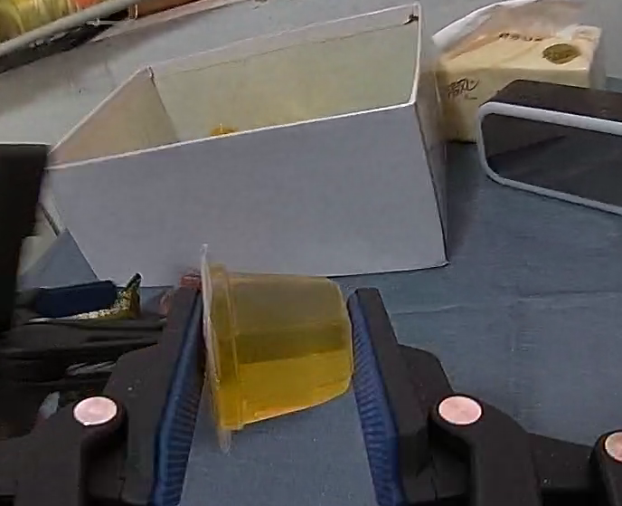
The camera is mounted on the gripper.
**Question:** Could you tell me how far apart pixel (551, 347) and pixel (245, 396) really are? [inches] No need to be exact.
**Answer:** 9 inches

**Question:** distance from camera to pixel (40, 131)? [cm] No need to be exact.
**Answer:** 86 centimeters

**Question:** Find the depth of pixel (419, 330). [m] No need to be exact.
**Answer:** 0.33 meters

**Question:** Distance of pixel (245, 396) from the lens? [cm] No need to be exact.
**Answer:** 11 centimeters

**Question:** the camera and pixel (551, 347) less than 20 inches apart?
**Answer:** yes

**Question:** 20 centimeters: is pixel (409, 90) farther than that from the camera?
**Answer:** yes

